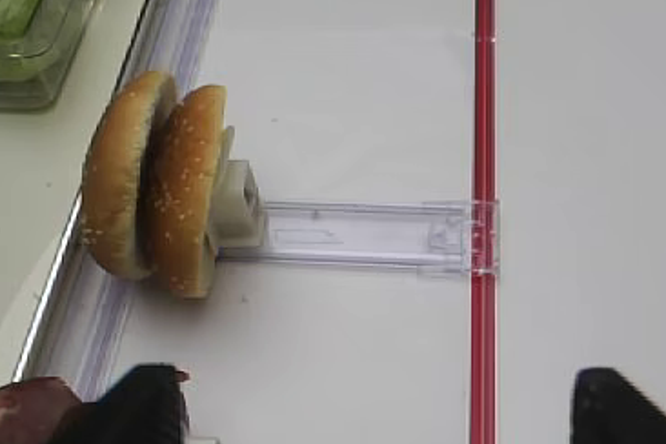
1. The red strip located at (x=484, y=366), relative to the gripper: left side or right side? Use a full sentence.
Compared with the jaws, the red strip located at (x=484, y=366) is off to the right.
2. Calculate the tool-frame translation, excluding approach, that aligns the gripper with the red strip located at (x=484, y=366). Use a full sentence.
The gripper should go 1.8 inches to the right and 5.4 inches down.
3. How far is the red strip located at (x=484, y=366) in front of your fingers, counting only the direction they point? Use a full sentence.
In the gripper's forward direction, the gap from the tips to the red strip located at (x=484, y=366) measures 8.3 inches.
